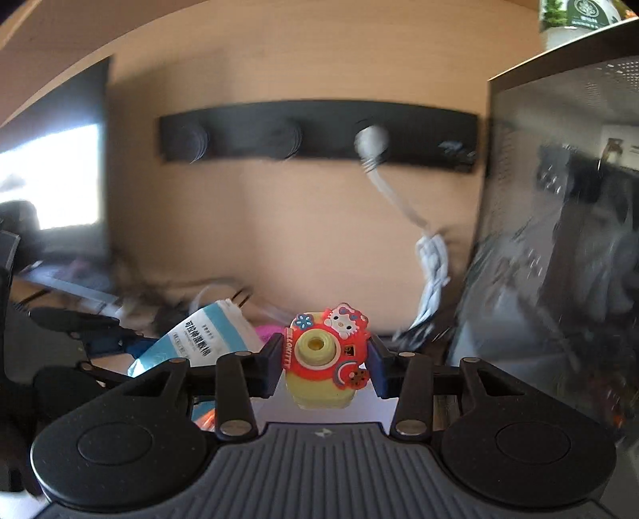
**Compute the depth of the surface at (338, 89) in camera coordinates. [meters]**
0.361

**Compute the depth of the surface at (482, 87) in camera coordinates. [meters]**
0.318

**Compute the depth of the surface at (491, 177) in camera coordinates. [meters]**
0.306

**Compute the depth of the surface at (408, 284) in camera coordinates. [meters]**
0.459

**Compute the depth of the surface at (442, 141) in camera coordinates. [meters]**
0.351

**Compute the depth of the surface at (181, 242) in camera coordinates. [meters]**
0.512

